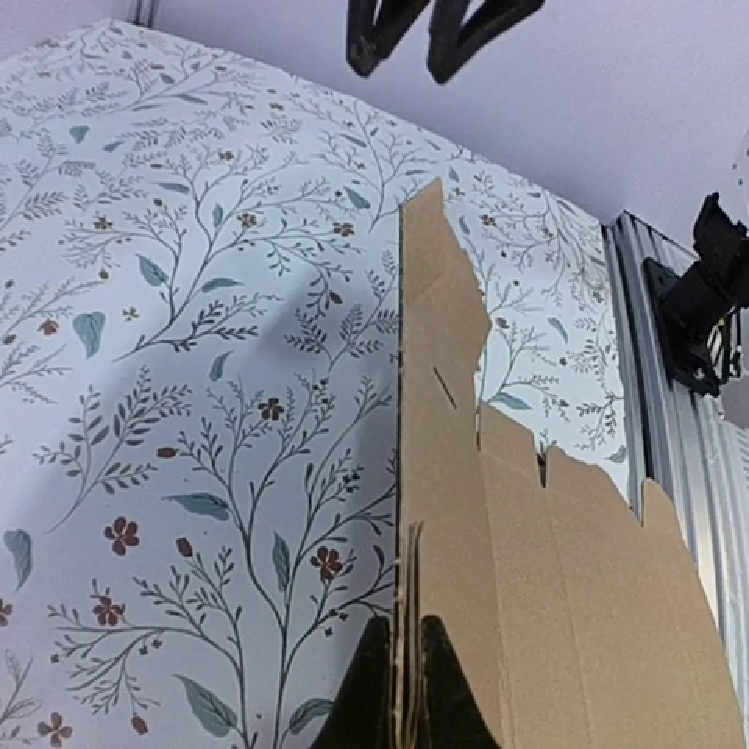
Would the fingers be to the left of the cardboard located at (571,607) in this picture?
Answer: Yes.
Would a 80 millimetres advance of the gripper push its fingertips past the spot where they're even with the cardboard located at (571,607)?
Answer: No.
